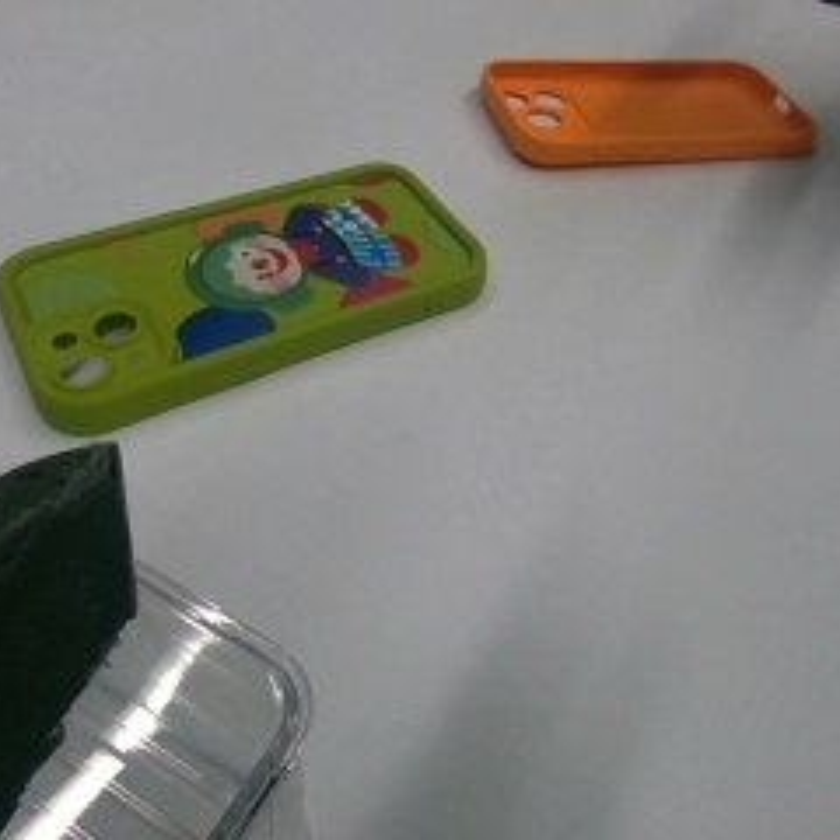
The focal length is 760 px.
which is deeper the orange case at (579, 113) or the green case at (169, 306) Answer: orange case
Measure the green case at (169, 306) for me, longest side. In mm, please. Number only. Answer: 150
